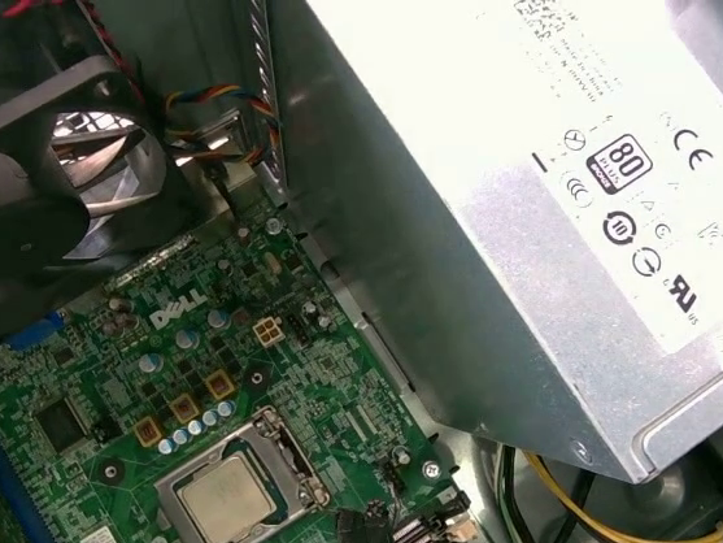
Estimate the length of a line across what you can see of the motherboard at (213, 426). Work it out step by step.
Physical size ~ 16.4 cm
Edges: (26, 534), (363, 341)
Size in the image = sqrt((363 - 26)**2 + (534 - 341)**2) = 388 px
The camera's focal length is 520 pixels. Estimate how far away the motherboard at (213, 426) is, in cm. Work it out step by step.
Depth = focal length * physical size / size in the image = 520 * 16.4 / 388 = 22.0 cm
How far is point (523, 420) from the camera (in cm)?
12.9
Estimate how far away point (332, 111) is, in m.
0.125
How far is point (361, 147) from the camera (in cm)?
12.2
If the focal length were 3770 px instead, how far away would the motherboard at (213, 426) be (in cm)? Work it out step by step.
Depth = focal length * physical size / size in the image = 3770 * 16.4 / 388 = 159.4 cm
